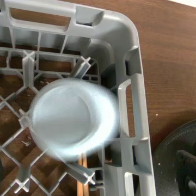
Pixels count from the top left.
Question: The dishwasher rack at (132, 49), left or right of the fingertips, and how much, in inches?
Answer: About 2 inches right, I think.

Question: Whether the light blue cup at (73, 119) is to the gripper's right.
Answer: no

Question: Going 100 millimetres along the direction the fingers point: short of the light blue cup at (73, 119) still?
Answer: no

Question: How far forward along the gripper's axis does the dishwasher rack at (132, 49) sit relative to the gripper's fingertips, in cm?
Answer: Close to 12 centimetres.

